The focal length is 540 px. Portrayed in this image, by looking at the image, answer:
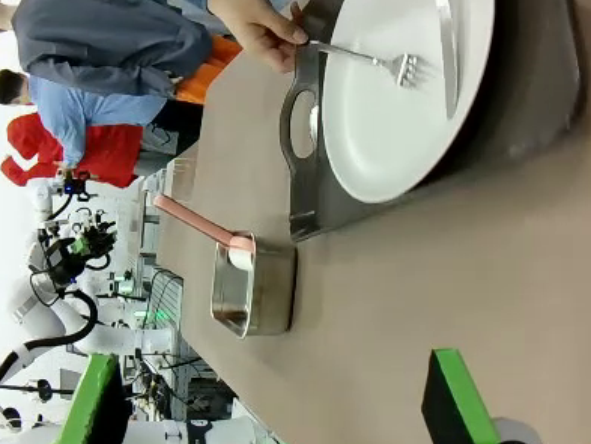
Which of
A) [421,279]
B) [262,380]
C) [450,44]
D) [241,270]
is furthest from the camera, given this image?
[241,270]

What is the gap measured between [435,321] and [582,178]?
0.159 m

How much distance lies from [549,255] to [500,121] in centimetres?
10.0

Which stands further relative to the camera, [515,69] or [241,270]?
[241,270]

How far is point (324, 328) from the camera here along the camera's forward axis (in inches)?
21.93

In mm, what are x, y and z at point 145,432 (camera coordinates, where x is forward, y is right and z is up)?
(1005, -297, -418)

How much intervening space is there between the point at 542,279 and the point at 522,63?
0.140 m

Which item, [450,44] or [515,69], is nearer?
[515,69]

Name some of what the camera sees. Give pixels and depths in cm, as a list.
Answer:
- pink handle (197, 225): 66.3 cm
- white plate (382, 121): 46.8 cm

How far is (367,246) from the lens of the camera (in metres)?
0.495

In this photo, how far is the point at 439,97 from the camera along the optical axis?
0.394 meters

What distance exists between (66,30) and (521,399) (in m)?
1.841

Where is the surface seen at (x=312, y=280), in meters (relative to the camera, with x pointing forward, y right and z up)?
(0.597, 0.018, -0.064)

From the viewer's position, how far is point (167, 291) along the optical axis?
2532 millimetres

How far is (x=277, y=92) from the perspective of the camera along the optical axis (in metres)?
0.776

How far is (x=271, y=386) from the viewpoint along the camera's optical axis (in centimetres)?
67.2

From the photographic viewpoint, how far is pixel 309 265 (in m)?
0.613

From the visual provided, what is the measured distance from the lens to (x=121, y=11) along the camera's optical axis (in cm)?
177.0
